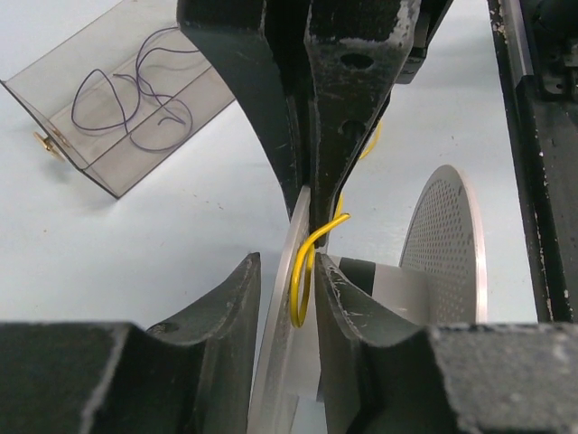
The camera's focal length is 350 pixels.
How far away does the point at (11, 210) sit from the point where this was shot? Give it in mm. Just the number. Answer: 372
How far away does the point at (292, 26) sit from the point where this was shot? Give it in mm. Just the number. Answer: 90
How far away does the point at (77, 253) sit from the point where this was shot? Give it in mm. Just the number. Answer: 346
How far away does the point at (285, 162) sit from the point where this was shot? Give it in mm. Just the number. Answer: 134
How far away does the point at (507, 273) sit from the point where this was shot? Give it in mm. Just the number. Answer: 303
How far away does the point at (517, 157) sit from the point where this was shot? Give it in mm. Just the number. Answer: 348
